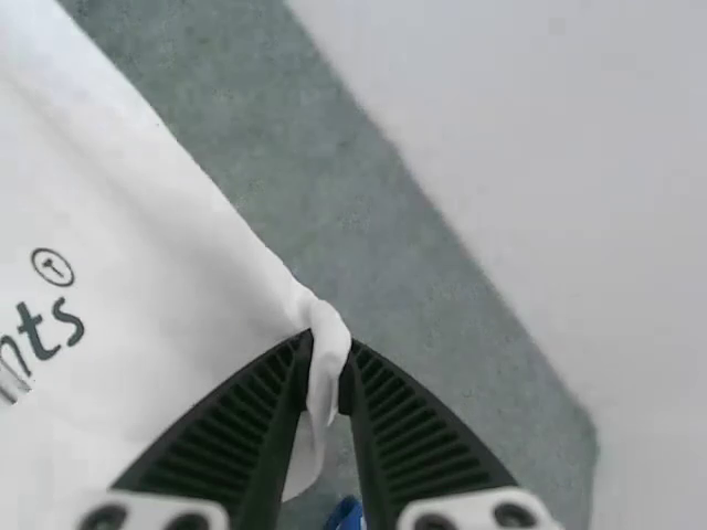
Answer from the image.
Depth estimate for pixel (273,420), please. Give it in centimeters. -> 9.9
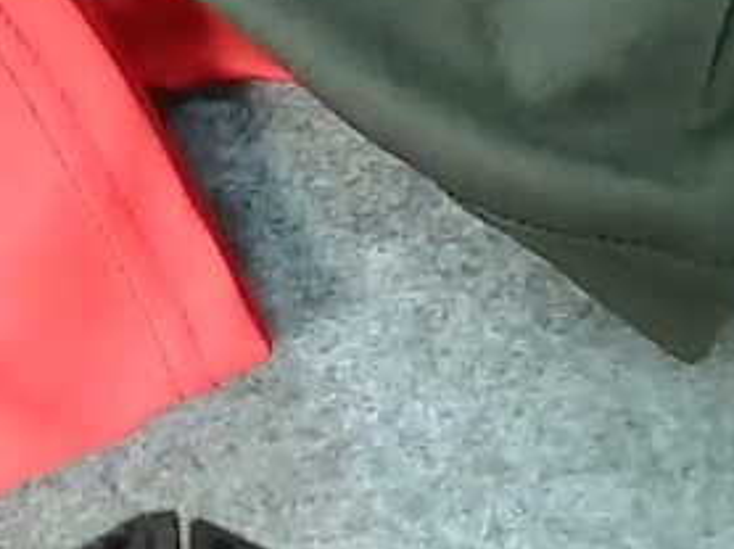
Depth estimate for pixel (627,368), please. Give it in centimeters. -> 20.6
